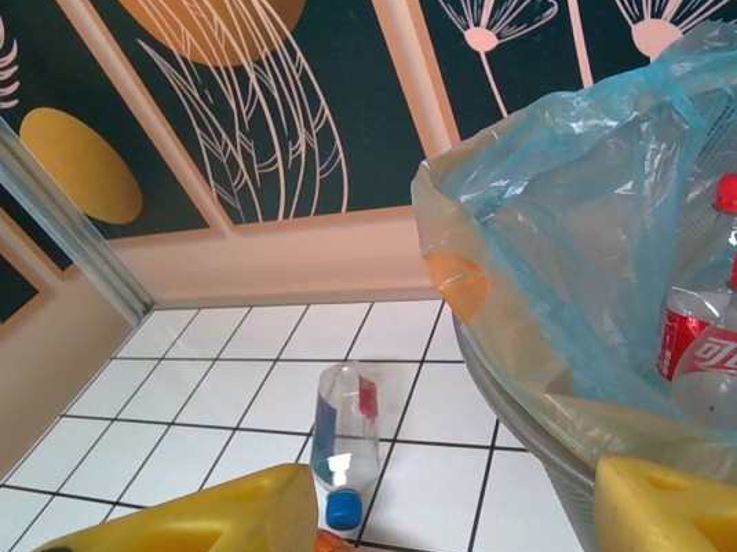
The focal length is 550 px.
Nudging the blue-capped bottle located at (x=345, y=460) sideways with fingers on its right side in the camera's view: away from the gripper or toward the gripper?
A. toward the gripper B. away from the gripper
B

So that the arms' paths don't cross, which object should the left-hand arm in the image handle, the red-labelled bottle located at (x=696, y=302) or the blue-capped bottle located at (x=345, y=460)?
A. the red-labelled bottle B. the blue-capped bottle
B

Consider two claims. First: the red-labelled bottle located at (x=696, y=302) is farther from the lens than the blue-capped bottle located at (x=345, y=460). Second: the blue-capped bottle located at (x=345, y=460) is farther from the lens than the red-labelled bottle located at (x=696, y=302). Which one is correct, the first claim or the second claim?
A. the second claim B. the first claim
A

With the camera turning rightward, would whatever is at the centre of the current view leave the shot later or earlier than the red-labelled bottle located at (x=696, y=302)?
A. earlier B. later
A

